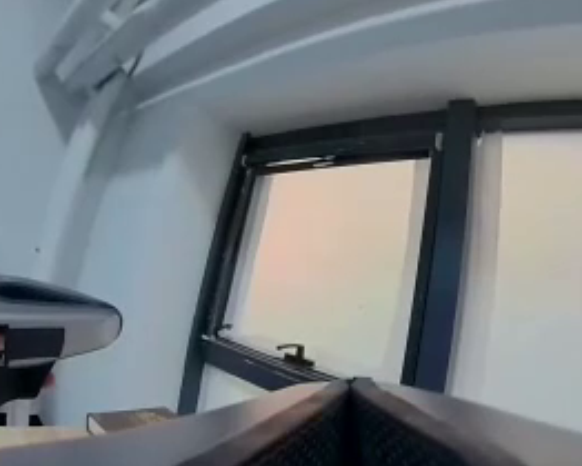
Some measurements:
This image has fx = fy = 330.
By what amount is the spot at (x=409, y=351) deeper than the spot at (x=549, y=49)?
23.8 cm
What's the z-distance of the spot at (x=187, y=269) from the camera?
127.4 cm
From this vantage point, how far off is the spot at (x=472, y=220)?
77.2 cm
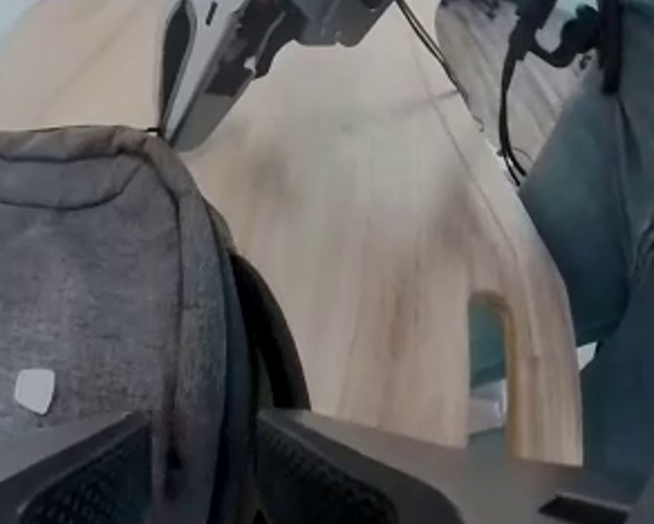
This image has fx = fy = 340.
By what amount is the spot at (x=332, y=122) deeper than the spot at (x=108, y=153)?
8.9 cm
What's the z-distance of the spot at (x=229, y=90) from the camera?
16.8 cm
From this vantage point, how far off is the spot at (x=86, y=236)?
12.5 cm
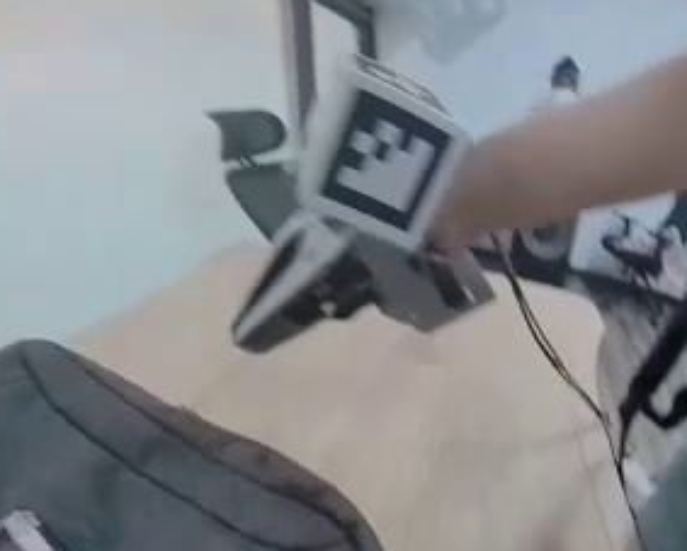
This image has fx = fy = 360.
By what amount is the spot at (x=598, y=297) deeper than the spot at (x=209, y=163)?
168.7 cm
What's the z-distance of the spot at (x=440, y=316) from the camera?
25.3 cm
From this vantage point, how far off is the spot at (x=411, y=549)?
19.7 cm
